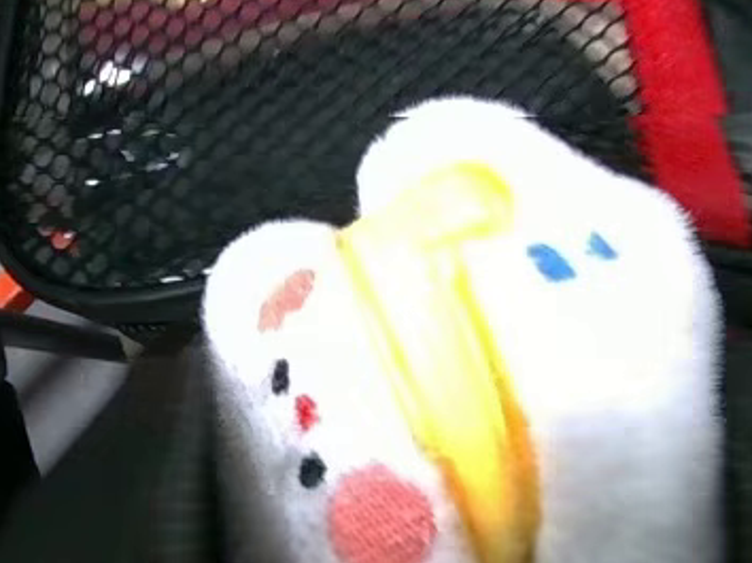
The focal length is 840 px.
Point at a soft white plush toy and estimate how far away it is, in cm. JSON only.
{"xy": [468, 438], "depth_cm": 6.9}
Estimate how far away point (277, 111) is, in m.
0.127
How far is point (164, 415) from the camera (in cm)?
7.9
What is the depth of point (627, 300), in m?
0.072
